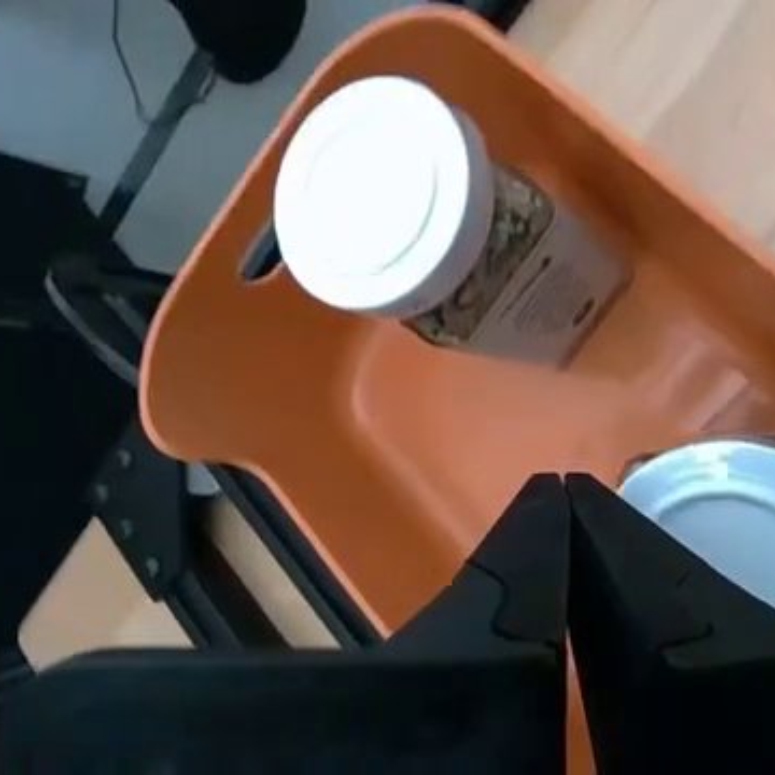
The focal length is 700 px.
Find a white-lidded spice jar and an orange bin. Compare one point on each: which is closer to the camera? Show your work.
White-lidded spice jar: pixel (427, 237), depth ≈ 12.7 cm
Orange bin: pixel (392, 431), depth ≈ 25.4 cm
Depths: 12.7 < 25.4
Closer to the camera: white-lidded spice jar
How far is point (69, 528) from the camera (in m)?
0.930
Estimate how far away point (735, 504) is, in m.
0.105
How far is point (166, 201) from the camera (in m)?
1.522
